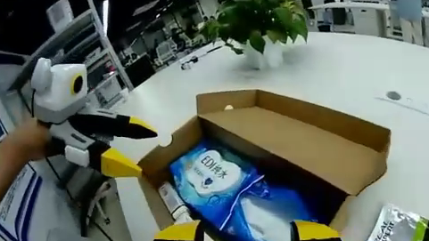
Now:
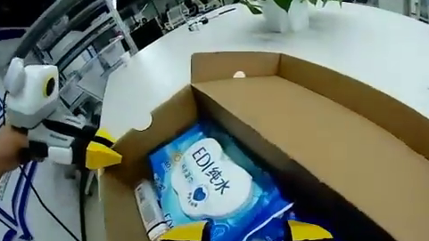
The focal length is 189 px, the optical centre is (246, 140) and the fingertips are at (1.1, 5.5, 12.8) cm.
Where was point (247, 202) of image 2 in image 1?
[238, 181]
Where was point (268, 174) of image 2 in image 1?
[250, 163]
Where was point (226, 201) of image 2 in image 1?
[225, 182]
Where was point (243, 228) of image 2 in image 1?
[237, 193]
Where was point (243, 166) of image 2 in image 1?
[235, 162]
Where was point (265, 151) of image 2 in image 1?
[248, 151]
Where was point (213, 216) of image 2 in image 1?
[218, 192]
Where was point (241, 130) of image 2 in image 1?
[233, 140]
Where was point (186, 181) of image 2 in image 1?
[199, 176]
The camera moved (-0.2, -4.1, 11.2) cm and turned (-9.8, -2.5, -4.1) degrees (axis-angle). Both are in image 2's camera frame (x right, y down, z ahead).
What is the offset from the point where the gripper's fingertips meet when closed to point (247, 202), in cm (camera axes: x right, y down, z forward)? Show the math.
Match in image 1: (238, 181)
Lens distortion: small
Without the rotation = (238, 181) rotated by (9.8, 2.5, 4.1) degrees = (245, 148)
Disparity in y = 148 - 202 = -54 px
Pixels from centre = 148 - 140 = 8 px
Depth = (focal length * move down - pixels from centre * move ahead) / disparity = (189 * (-4.1) - 8 * 11.2) / (-54) = (-774.9 - 89.6) / (-54) = -864.5 / (-54) = 16.0 cm
Right of the camera ~ 0.1 cm
Down from the camera ~ 5.5 cm
From the fingertips = (right, down, depth) - fingertips = (0.1, 5.5, 16.0) - (1.1, 5.5, 12.8) = (-1.0, 0.0, 3.2) cm
If I closed now, would that point be between the fingertips? no
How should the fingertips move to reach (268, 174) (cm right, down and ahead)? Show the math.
Match in image 1: (250, 163)
Lens distortion: small
Without the rotation = (250, 163) rotated by (9.8, 2.5, 4.1) degrees = (258, 131)
Disparity in y = 131 - 174 = -43 px
Pixels from centre = 131 - 140 = -9 px
Depth = (focal length * move down - pixels from centre * move ahead) / disparity = (189 * (-4.1) - (-9) * 11.2) / (-43) = (-774.9 - (-100.8)) / (-43) = -674.1 / (-43) = 15.7 cm
Right of the camera = (x - centre x) * depth / focal length = (268 - 246) * 15.7 / 189 = 1.8 cm
Down from the camera = (y - centre y) * depth / focal length = (174 - 140) * 15.7 / 189 = 2.8 cm
From the fingertips = (right, down, depth) - fingertips = (1.8, 2.8, 15.7) - (1.1, 5.5, 12.8) = (0.7, -2.7, 2.9) cm
If I closed now, would that point be between the fingertips? no
